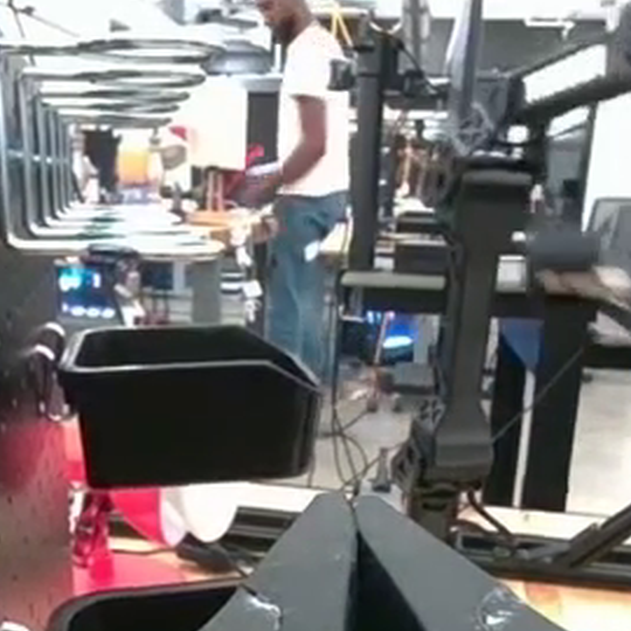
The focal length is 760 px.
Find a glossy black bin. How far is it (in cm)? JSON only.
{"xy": [192, 398], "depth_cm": 34.5}
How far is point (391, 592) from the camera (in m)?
0.08
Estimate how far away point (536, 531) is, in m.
0.87
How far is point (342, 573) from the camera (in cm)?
7.8
